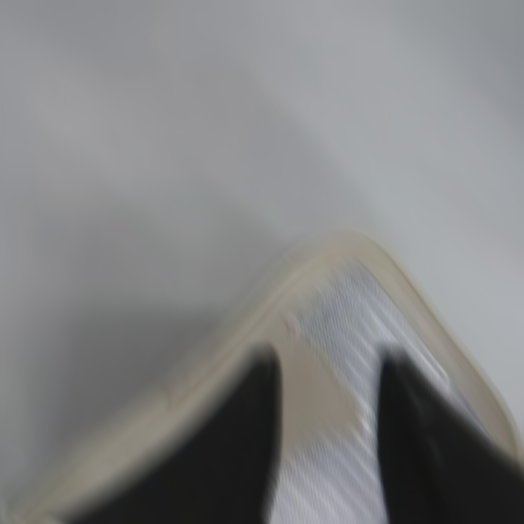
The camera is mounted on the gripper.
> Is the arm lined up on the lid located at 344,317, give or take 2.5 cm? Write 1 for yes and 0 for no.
0
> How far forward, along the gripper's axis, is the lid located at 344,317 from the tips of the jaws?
That'd be 10.2 cm.
